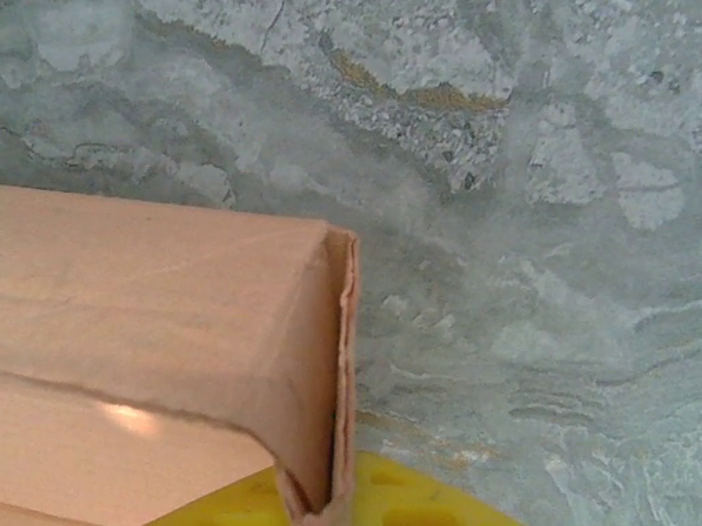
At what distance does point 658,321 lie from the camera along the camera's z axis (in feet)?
0.37

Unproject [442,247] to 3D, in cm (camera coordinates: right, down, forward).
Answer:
(1.9, -0.3, 11.7)

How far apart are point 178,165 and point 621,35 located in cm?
9.4

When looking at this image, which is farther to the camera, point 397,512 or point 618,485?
point 618,485

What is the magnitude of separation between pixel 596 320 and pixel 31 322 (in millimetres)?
105

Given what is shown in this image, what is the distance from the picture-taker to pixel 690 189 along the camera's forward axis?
0.356 ft

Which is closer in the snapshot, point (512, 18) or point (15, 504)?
point (512, 18)

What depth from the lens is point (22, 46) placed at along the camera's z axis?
121 millimetres

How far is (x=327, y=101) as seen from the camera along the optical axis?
4.51 inches

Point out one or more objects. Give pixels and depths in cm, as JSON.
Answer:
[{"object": "paper box", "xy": [152, 309], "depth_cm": 7.6}]

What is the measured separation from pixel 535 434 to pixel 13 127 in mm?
141

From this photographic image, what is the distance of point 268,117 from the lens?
0.12m

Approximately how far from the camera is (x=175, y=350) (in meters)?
0.07

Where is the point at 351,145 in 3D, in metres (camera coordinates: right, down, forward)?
(0.000, -0.025, 0.115)

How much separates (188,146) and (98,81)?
0.084ft

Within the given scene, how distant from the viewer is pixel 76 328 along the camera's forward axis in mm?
73

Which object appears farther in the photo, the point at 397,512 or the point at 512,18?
the point at 512,18

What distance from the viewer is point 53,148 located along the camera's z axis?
0.12m
